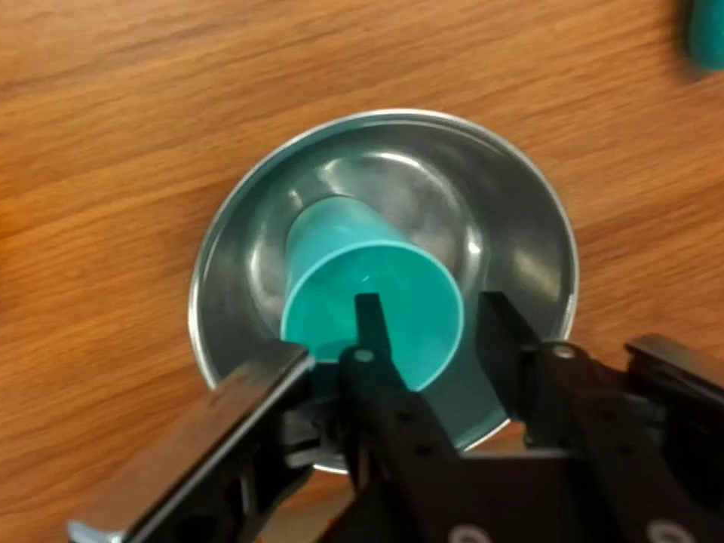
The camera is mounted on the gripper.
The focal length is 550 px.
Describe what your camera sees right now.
I see a shiny metal bowl on a brown wood-grain surface, with a teal cup lying tilted inside it. My dark gripper reaches in from the bottom of the view, with one finger over the cup's opening. Part of another teal object is visible at the top right corner.
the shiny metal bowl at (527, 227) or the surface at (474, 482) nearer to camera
surface at (474, 482)
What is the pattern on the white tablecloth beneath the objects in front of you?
There is no white tablecloth; the surface is brown with a wood grain.
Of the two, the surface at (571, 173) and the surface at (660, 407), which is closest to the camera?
surface at (660, 407)
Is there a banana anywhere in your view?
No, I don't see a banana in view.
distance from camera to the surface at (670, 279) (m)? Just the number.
0.241
